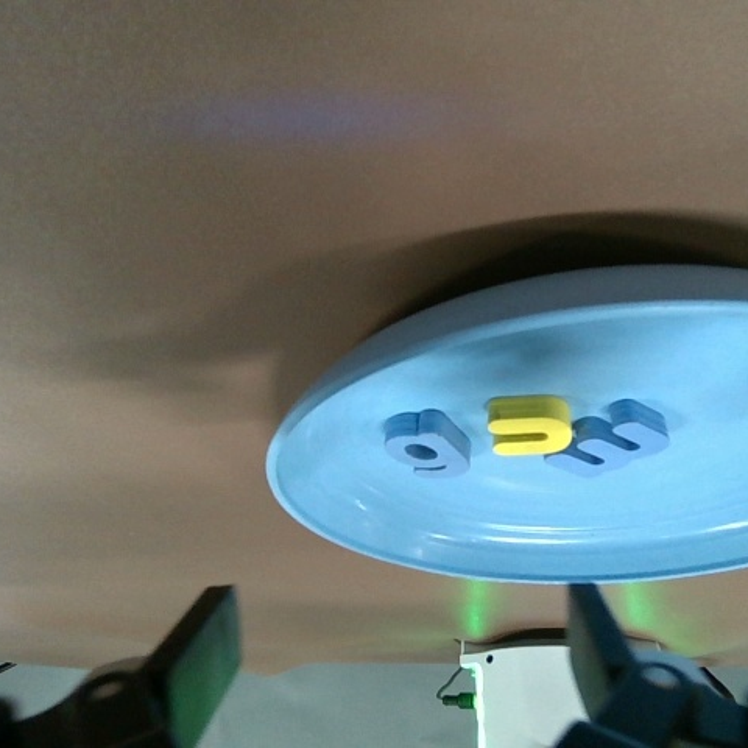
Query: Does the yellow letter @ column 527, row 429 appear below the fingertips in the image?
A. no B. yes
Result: A. no
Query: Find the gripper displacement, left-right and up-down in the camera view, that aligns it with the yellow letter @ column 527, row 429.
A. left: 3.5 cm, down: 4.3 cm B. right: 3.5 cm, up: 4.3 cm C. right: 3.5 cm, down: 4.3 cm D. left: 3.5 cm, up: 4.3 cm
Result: B. right: 3.5 cm, up: 4.3 cm
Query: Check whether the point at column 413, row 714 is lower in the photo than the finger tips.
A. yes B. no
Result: A. yes
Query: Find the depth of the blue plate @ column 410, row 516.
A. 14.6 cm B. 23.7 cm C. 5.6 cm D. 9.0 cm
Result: B. 23.7 cm
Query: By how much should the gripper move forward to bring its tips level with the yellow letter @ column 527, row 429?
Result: 1.7 cm.
